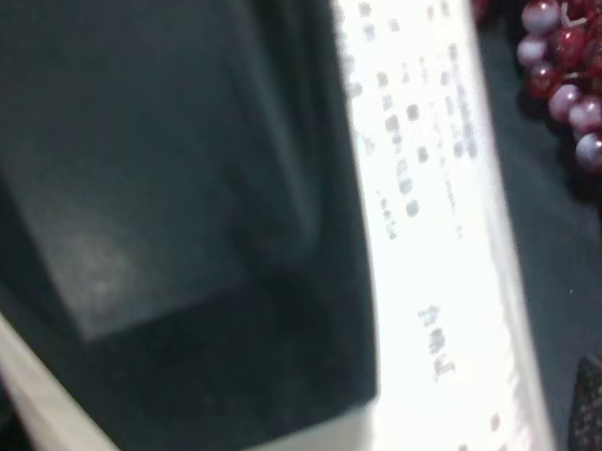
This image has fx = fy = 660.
From the lens, pixel (416, 347) is about 0.06 m away.
From the lens, pixel (544, 391) is about 0.32 m away.
Of pixel (402, 391) and pixel (559, 361), nearest the camera position is pixel (402, 391).
